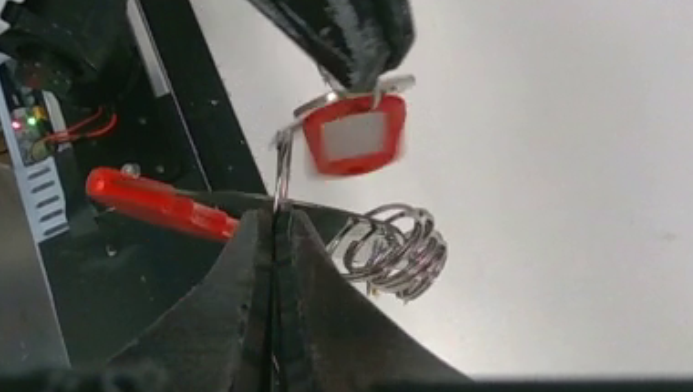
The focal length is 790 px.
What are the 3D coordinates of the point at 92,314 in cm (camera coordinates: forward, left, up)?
(52.7, 17.3, -8.0)

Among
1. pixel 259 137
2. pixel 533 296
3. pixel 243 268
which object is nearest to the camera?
pixel 243 268

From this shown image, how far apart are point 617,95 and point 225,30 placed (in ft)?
0.93

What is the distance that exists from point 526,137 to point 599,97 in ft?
0.19

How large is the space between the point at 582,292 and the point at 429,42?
7.85 inches

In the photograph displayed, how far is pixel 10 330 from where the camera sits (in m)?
0.53

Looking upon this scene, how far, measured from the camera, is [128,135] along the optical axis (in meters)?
0.56

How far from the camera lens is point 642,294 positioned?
516 mm

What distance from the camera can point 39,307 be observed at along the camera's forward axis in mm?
532

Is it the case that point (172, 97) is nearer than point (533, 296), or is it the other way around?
point (533, 296)

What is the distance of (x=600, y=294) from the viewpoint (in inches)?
20.36

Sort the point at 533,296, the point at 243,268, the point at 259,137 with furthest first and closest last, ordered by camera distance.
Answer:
the point at 259,137 → the point at 533,296 → the point at 243,268

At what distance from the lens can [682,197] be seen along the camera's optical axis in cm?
53.1

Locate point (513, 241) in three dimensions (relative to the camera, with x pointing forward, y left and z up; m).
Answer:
(0.528, -0.107, -0.029)

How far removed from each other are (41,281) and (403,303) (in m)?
0.25

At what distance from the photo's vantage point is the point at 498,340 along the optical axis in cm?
51.2

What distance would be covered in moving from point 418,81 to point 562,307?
179mm

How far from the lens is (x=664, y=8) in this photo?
0.57 metres

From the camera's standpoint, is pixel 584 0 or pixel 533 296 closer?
pixel 533 296

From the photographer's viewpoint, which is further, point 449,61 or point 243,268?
point 449,61

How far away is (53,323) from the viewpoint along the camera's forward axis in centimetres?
52.8

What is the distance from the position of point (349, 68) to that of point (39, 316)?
0.45 m

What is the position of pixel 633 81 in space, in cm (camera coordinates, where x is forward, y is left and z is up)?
(55.3, -19.6, 8.0)
